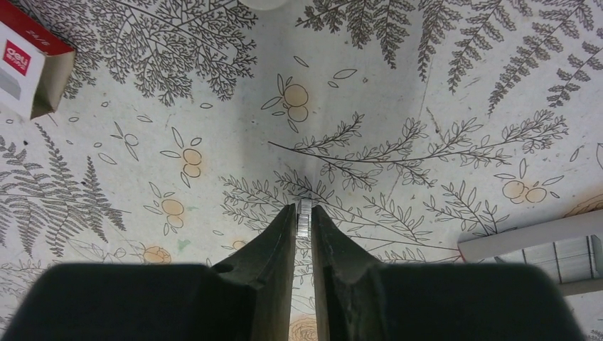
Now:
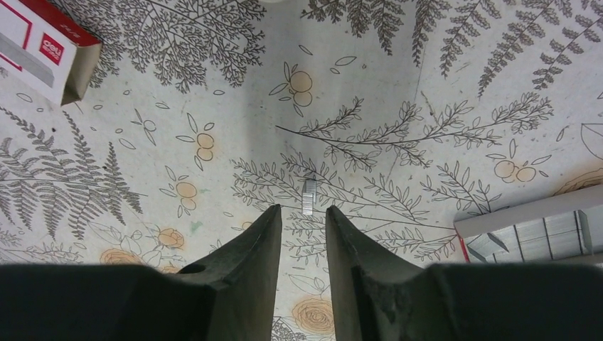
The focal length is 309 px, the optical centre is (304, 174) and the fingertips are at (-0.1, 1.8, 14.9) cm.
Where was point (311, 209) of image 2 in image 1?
[306, 230]
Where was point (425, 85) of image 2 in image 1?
[431, 101]
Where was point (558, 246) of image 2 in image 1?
[568, 270]
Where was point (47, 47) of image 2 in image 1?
[12, 56]
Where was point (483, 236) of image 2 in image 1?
[489, 259]
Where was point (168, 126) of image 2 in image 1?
[152, 140]
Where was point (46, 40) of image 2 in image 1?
[10, 48]
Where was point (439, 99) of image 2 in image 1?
[446, 116]
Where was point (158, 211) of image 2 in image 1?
[143, 228]
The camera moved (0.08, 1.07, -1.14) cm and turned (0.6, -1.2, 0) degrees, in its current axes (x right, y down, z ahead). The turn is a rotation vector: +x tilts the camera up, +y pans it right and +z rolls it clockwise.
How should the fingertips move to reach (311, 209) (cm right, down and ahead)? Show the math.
In image 1: (306, 230)
Lens distortion: small
Corrected for the turn = (306, 230) rotated by (-0.6, 1.2, 0) degrees = (312, 233)
Parallax in y = 233 − 209 = 24 px
Pixels from centre = 233 − 174 = 59 px
Depth = (focal length × move down − pixels from centre × move ahead) ÷ parallax = (309 × 1.07 − 59 × (-1.14)) ÷ 24 = (330.63 − (-67.26)) ÷ 24 = 397.89 ÷ 24 = 16.6 cm
Right of the camera = (x − centre x) × depth ÷ focal length = (311 − 304) × 16.6 ÷ 309 = 0.4 cm
Down from the camera = (y − centre y) × depth ÷ focal length = (209 − 174) × 16.6 ÷ 309 = 1.9 cm
From the fingertips = (right, down, depth) − fingertips = (0.4, 1.9, 16.6) − (-0.1, 1.8, 14.9) = (0.5, 0.1, 1.7) cm
Would the fingertips close on that exact spot? maybe
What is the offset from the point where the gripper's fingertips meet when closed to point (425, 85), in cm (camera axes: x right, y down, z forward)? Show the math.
In image 1: (431, 101)
Lens distortion: small
Corrected for the turn = (431, 101) rotated by (-0.6, 1.2, 0) degrees = (438, 104)
Parallax in y = 104 − 85 = 19 px
Pixels from centre = 104 − 174 = -70 px
Depth = (focal length × move down − pixels from centre × move ahead) ÷ parallax = (309 × 1.07 − (-70) × (-1.14)) ÷ 19 = (330.63 − 79.8) ÷ 19 = 250.83 ÷ 19 = 13.2 cm
Right of the camera = (x − centre x) × depth ÷ focal length = (425 − 304) × 13.2 ÷ 309 = 5.2 cm
Down from the camera = (y − centre y) × depth ÷ focal length = (85 − 174) × 13.2 ÷ 309 = -3.8 cm
From the fingertips = (right, down, depth) − fingertips = (5.2, -3.8, 13.2) − (-0.1, 1.8, 14.9) = (5.3, -5.6, -1.7) cm
Would the fingertips close on that exact spot? no
